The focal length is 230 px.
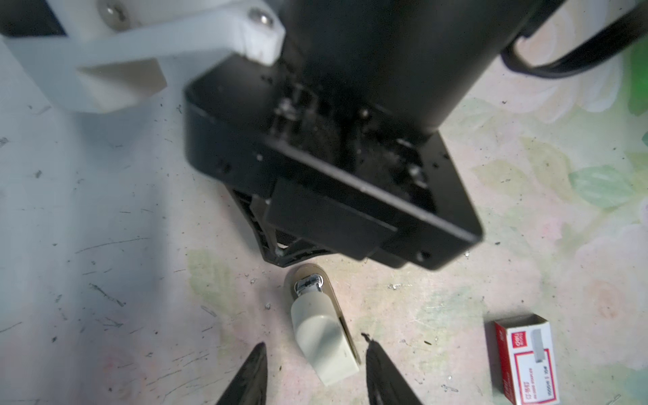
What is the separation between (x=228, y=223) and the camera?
160mm

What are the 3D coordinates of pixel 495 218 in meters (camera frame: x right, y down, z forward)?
(0.130, -0.001, 0.164)

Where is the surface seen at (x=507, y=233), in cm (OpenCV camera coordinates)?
(13.9, 0.9, 16.4)

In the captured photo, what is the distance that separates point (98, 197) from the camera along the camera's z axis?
15.8cm

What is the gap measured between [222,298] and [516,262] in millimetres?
212

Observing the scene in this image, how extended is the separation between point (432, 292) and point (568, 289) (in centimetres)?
10.1

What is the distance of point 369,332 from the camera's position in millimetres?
162

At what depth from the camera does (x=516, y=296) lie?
16.5 cm

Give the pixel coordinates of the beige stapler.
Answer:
(324, 345)

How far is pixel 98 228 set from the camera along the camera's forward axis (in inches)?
6.24

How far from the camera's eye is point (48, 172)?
0.158m

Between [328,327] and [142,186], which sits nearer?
[328,327]

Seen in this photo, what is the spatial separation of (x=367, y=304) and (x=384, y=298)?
13 millimetres

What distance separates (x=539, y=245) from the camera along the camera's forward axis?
165 mm

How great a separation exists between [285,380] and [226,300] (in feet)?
0.221

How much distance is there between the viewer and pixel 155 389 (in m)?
0.159
